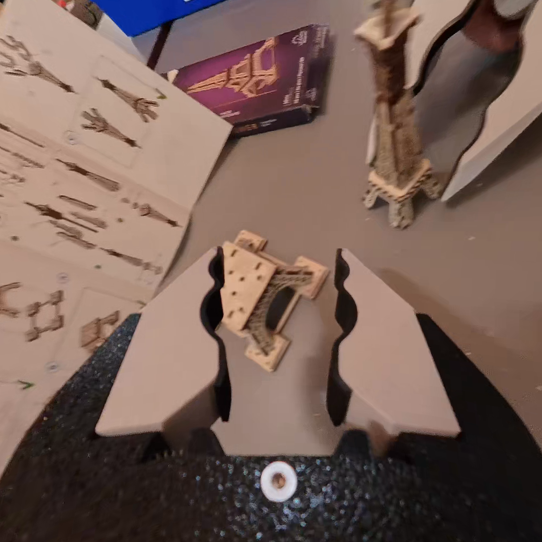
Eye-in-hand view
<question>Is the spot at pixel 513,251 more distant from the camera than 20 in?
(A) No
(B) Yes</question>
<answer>(A) No</answer>
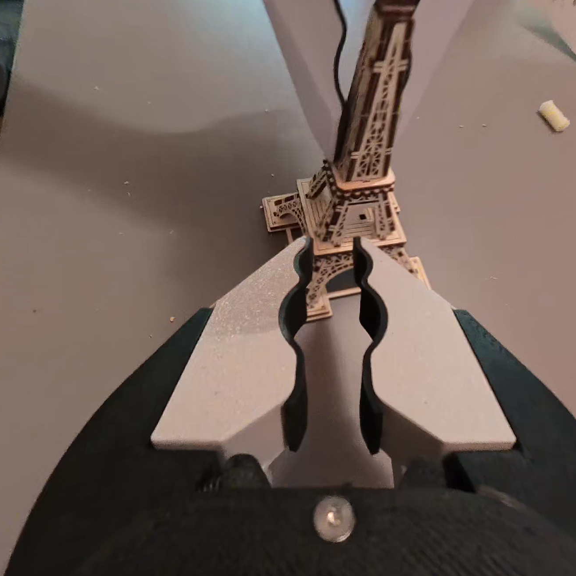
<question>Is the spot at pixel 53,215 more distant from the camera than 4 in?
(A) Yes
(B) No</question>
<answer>(A) Yes</answer>
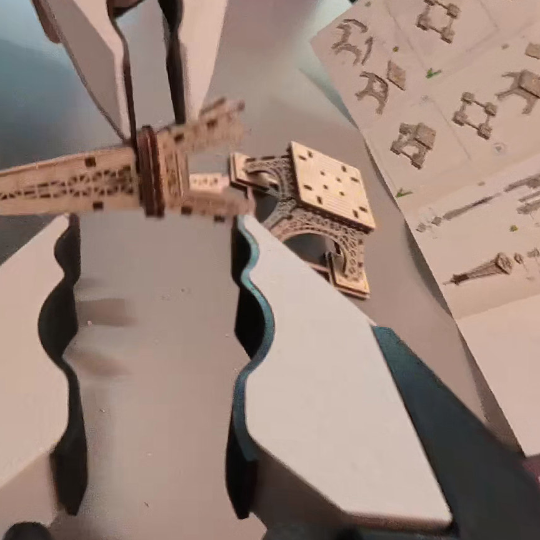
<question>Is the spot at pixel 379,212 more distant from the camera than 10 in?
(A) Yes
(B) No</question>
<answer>(A) Yes</answer>
